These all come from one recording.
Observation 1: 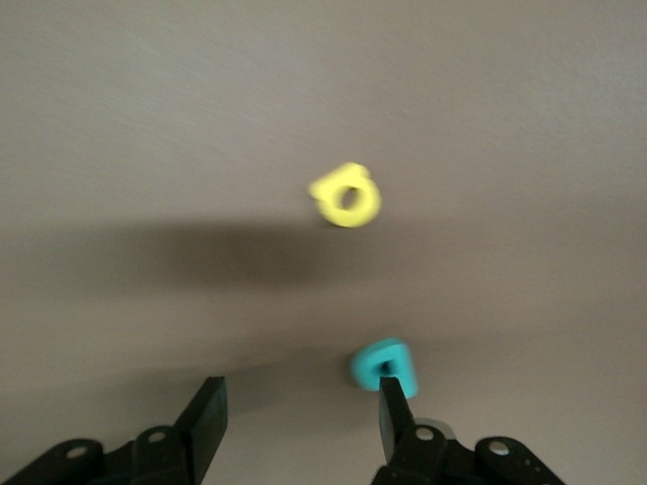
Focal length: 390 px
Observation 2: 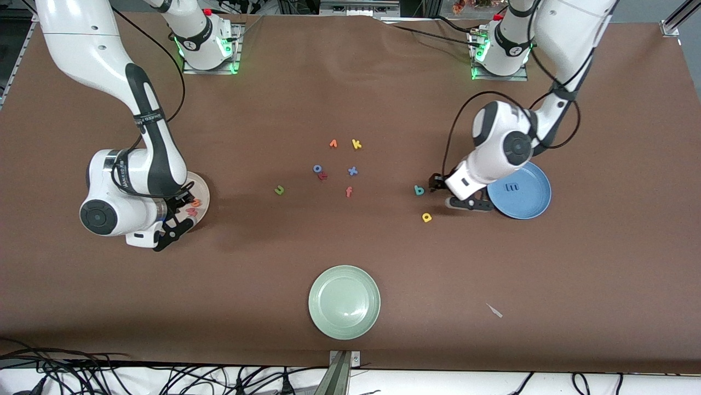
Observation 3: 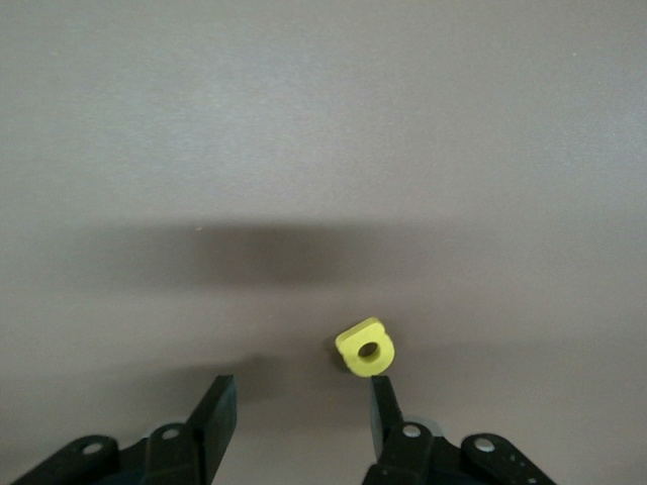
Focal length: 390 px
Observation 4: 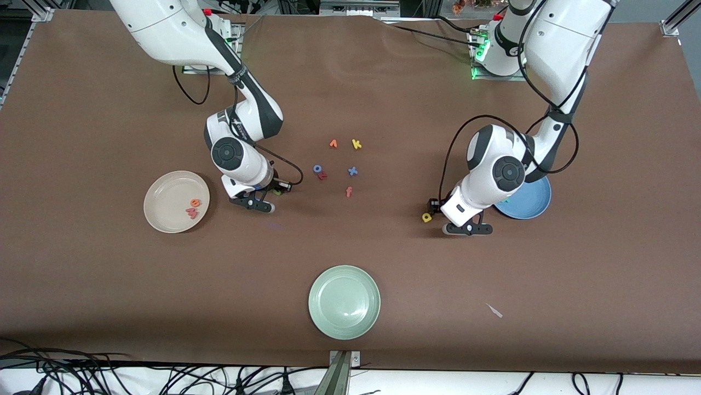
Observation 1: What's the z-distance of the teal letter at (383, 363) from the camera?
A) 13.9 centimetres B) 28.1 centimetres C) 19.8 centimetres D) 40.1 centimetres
C)
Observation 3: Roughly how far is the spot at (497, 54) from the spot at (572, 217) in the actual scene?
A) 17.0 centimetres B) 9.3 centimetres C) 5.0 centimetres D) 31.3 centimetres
B)
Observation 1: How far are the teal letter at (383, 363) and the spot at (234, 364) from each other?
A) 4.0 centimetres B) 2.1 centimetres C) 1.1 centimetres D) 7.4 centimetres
D)
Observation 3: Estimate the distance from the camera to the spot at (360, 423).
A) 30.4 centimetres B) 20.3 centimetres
B)
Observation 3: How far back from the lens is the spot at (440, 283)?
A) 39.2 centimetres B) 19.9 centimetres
B)
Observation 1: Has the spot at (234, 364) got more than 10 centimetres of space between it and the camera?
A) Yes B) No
A)
